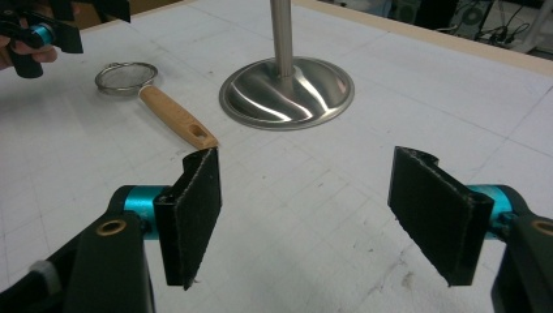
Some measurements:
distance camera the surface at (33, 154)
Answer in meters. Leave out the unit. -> 0.270
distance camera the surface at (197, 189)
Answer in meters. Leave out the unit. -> 0.080
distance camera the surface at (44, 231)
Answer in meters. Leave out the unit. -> 0.206
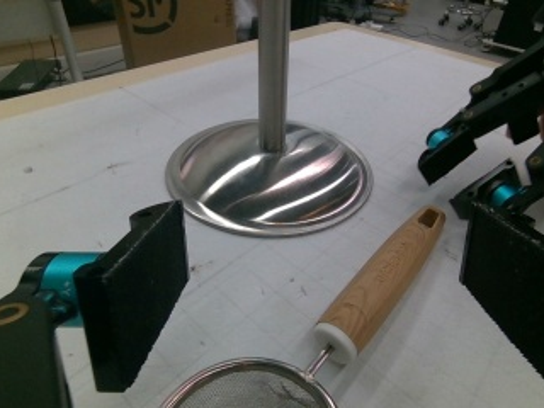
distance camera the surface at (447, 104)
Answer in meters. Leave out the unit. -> 0.381
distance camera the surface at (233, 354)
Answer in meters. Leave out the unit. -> 0.162
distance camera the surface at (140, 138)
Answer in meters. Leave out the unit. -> 0.302
